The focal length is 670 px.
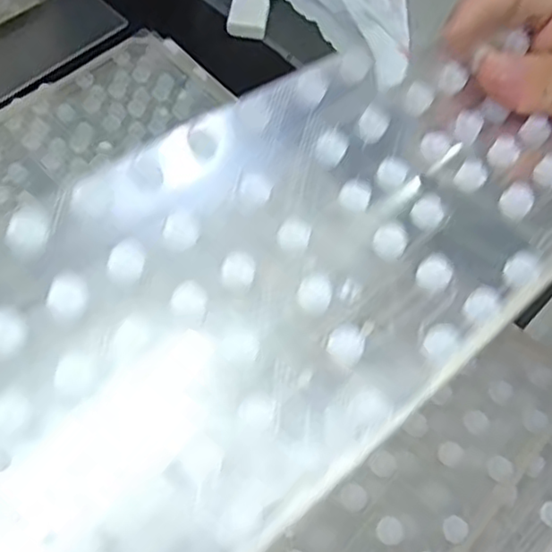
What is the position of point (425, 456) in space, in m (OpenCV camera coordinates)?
(0.063, 0.076, 0.282)

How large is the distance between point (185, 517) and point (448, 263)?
116 mm

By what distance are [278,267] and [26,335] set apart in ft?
0.25

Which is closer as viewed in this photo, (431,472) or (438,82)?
(438,82)

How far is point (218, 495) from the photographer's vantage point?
6.75 inches

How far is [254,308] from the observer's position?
0.652 ft

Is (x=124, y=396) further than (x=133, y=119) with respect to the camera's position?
No

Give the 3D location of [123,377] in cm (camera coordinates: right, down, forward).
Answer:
(-4.1, 2.7, 18.0)

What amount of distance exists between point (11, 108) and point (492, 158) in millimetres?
287

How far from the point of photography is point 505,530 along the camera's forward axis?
27.9cm

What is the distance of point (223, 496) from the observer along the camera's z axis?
172 mm

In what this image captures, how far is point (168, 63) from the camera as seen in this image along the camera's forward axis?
1.403 feet

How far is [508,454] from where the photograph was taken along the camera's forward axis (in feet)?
0.94

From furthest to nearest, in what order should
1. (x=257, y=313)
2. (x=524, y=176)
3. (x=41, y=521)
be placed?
1. (x=524, y=176)
2. (x=257, y=313)
3. (x=41, y=521)

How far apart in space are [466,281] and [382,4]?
329 mm

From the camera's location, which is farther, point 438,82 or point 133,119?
point 133,119

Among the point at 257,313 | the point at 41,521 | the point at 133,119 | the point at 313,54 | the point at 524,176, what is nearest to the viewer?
the point at 41,521

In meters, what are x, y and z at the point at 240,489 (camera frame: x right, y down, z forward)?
(-0.009, 0.056, 0.173)

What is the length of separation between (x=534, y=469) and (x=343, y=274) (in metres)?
0.14

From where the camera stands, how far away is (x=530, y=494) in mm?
285

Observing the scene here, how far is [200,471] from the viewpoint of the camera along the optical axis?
174mm

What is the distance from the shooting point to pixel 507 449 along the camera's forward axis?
28.8 cm

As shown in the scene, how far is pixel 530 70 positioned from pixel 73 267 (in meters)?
0.18
